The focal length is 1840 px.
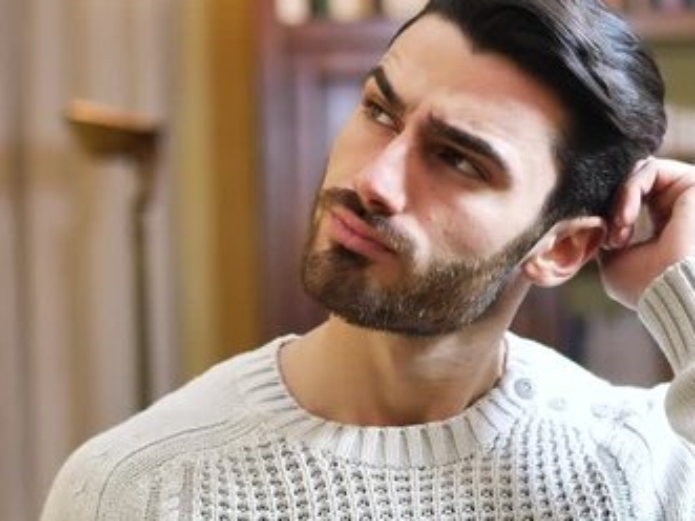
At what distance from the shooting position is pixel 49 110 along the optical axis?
357 centimetres

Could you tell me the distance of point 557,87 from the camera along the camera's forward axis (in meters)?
1.42

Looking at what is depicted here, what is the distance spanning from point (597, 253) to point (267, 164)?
1.79 meters

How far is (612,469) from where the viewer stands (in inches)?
60.5

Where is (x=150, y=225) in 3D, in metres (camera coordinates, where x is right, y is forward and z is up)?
(-0.39, 3.59, 0.07)

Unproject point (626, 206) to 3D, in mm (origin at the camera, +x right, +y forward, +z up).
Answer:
(232, 1527, 44)

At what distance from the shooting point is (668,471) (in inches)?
61.6

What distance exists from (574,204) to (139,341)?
7.34 feet

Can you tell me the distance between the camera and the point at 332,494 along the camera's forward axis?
1.45 meters

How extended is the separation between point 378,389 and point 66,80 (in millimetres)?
2216

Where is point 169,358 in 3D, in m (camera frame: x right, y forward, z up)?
(-0.35, 3.64, -0.19)

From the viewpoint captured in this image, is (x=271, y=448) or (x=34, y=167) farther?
(x=34, y=167)

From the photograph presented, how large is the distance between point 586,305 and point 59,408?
104cm

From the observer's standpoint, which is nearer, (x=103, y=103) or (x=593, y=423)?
(x=593, y=423)

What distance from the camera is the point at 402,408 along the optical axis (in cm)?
149

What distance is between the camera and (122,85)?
3.57 m

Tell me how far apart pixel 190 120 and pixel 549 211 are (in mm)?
2316

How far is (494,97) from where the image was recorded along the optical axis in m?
1.40

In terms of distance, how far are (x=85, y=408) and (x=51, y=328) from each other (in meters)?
0.17

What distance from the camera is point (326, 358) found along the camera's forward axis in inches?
58.7

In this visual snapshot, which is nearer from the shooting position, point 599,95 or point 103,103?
point 599,95
